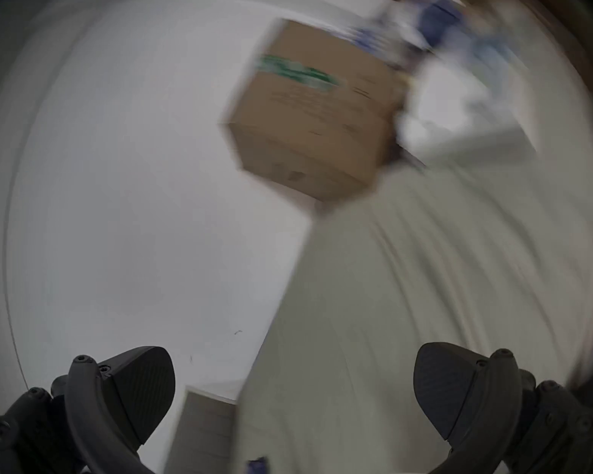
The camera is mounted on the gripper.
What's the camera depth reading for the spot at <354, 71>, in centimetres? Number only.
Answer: 59.4
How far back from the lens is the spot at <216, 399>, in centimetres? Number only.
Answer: 114.3
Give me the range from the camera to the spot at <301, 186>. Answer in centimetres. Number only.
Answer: 105.2
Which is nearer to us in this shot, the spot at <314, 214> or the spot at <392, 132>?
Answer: spot at <392, 132>
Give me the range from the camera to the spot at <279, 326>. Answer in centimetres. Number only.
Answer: 105.0
